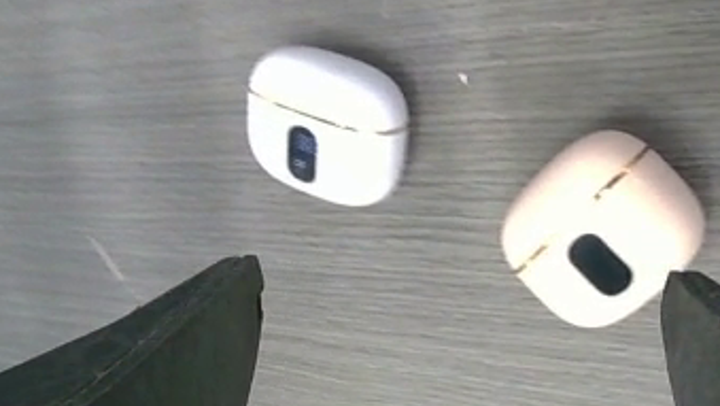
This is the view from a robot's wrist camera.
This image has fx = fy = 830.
Is the gripper currently to the right of the charging case at (328, 115), so that it must move left? Answer in JSON. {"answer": true}
How far is it, along the gripper's heading, from the fingertips to the charging case at (328, 115)? In cm, please. Answer in JSON. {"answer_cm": 8.9}
